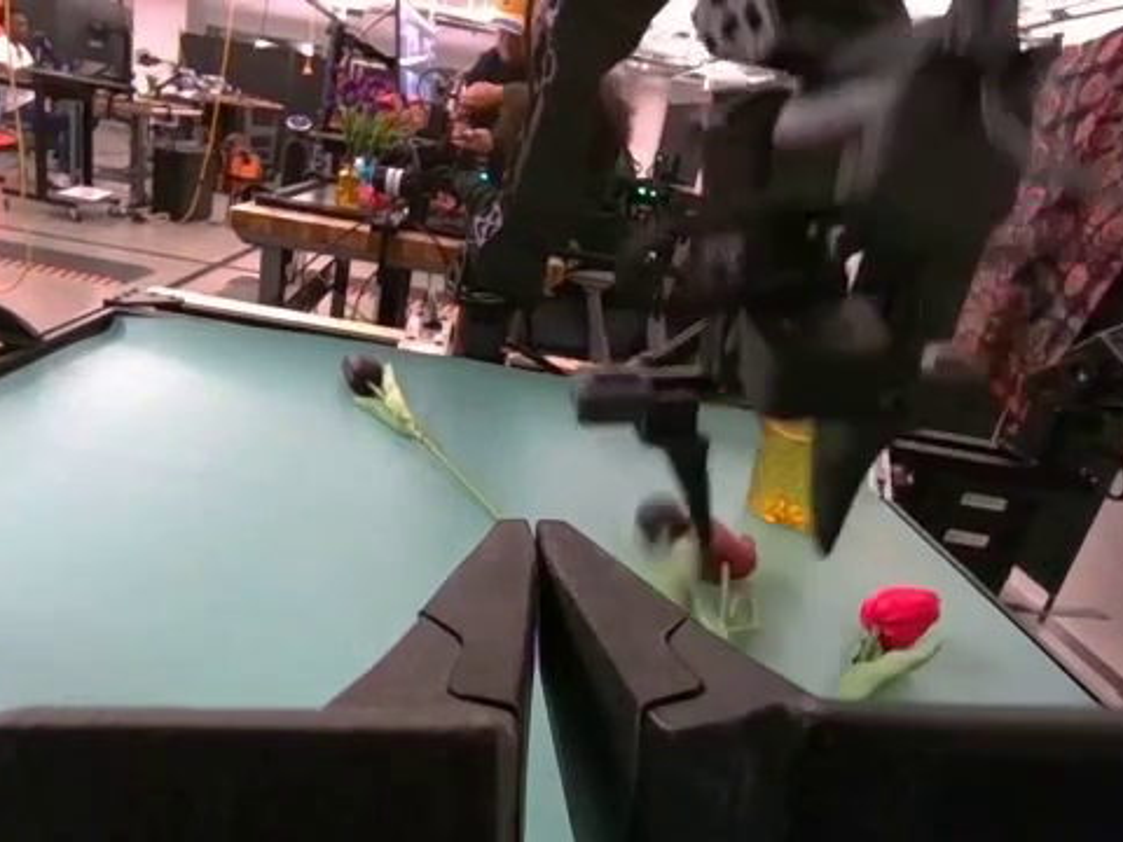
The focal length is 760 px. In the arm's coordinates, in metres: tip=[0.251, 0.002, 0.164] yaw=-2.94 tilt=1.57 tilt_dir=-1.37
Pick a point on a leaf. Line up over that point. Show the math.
Leaf: pixel (869, 677)
Where the gripper would land: below the picture
Error right in the picture ≈ 0.231 m
Error up in the picture ≈ 0.237 m
Picture right, in the arm's axes = (cos(yaw), sin(yaw)) = (cos(-2.94), sin(-2.94)) = (-0.980, -0.200)
Picture up, in the arm's axes = (-sin(yaw), cos(yaw)) = (0.200, -0.980)
Move = error right × picture right + error up × picture up = 0.231 × (-0.980, -0.200) + 0.237 × (0.200, -0.980) = (-0.179, -0.278) m
Target = tip + move = (0.251, 0.002) + (-0.179, -0.278) = (0.072, -0.276) m
Distance to move = √((-0.179)² + (-0.278)²) = 0.331 m
Lined up already (within 0.02 m)? 0.331 ≥ 0.02, so no
